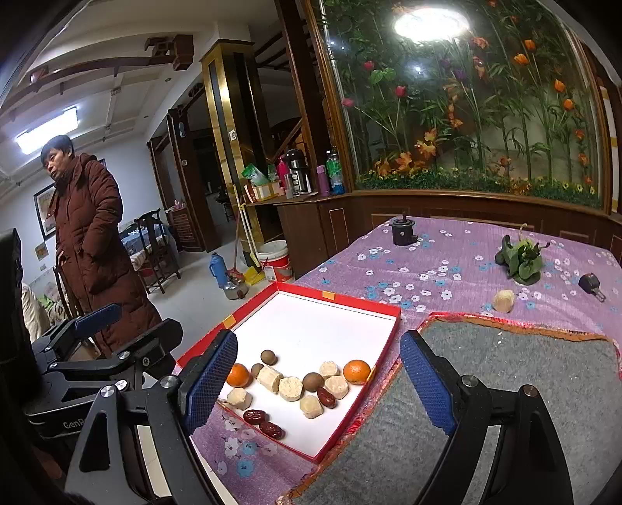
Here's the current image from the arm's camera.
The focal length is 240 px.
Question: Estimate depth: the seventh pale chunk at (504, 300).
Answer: 11.9 inches from the camera.

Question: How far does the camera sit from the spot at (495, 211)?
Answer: I'd estimate 41.1 inches.

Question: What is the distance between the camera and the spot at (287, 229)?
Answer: It's roughly 76.1 inches from the lens.

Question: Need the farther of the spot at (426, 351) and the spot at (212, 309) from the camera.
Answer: I think the spot at (212, 309).

